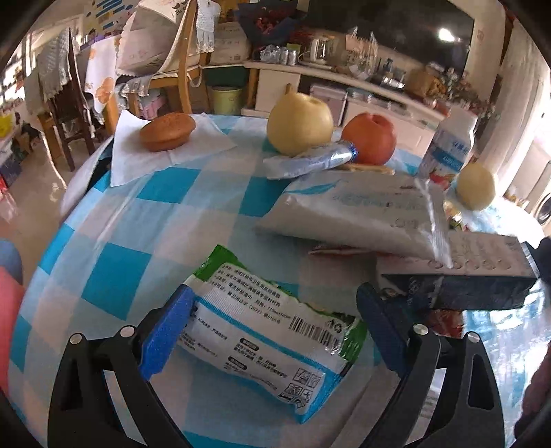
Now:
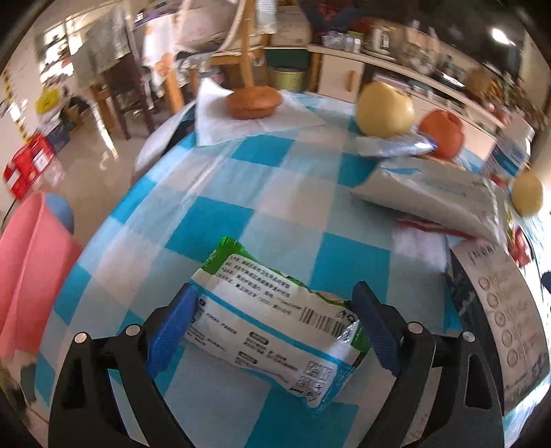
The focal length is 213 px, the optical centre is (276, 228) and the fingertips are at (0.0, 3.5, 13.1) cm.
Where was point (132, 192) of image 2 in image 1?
[55, 241]
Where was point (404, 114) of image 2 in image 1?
[318, 125]
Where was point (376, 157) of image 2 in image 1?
[284, 179]
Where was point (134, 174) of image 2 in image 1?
[61, 219]
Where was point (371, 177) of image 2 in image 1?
[275, 205]
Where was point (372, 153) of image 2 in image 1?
[277, 176]
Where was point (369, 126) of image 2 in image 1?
[281, 143]
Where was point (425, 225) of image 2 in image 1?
[342, 252]
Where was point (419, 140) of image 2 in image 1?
[335, 150]
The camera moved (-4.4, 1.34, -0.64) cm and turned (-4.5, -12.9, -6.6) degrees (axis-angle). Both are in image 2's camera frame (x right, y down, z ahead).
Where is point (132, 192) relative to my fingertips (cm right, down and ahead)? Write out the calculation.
In image 1: (55, 241)
Lens distortion: too large to triangulate
Estimated depth ≈ 17.3 cm
Right of the camera ≈ -14.3 cm
Down from the camera ≈ -3.5 cm
Offset = (right, down, depth) − fingertips = (-14.3, -3.5, 17.3) − (0.0, 3.5, 13.1) = (-14.3, -7.0, 4.2) cm
Between the fingers? no
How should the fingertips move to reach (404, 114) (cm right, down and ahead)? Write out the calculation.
In image 1: (318, 125)
Lens distortion: too large to triangulate
Estimated depth ≈ 18.8 cm
Right of the camera ≈ 14.8 cm
Down from the camera ≈ -13.1 cm
Offset = (right, down, depth) − fingertips = (14.8, -13.1, 18.8) − (0.0, 3.5, 13.1) = (14.8, -16.6, 5.7) cm
Between the fingers? no
